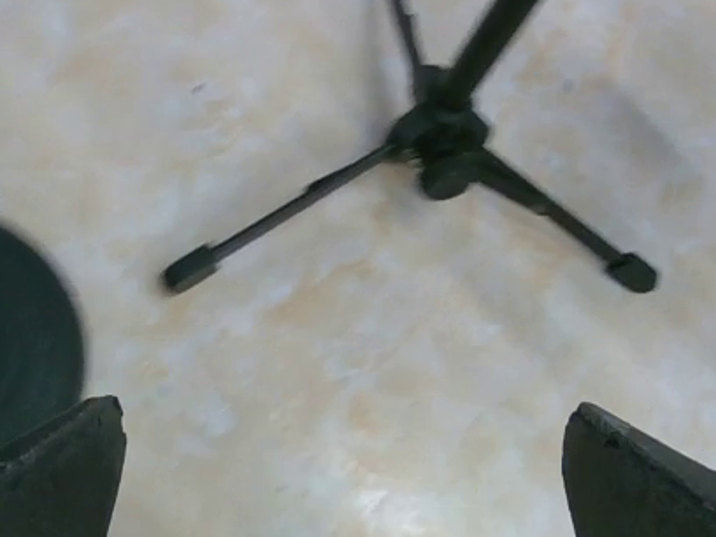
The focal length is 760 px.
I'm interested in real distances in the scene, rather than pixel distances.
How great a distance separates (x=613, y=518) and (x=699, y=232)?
0.296 m

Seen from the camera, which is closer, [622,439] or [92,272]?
[622,439]

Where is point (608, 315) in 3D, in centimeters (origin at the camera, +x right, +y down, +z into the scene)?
(11.1, 2.1, 34.1)

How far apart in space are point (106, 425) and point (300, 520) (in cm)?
14.0

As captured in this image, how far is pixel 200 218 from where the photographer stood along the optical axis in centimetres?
29.7

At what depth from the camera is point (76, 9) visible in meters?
0.318

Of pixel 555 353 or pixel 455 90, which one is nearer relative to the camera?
pixel 455 90

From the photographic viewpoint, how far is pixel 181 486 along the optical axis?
0.253m

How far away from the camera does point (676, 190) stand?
38.5cm

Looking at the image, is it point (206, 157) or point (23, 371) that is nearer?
point (23, 371)

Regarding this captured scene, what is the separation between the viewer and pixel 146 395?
0.861 ft

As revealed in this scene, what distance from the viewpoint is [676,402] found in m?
0.333

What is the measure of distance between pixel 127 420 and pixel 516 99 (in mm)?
238

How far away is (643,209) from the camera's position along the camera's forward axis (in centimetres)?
37.3

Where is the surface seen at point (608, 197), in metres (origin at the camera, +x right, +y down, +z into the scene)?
(0.119, -0.033, 0.369)

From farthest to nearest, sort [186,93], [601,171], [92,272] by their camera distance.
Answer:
1. [601,171]
2. [186,93]
3. [92,272]

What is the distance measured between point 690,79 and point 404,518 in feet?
0.964

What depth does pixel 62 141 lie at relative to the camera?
0.957 feet

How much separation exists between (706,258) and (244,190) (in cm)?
22.6

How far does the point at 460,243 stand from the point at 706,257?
0.132 metres

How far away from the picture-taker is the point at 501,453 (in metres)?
0.296

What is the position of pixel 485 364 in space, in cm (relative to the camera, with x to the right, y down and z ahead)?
(5.2, 3.9, 31.0)

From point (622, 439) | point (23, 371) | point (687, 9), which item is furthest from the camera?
point (687, 9)
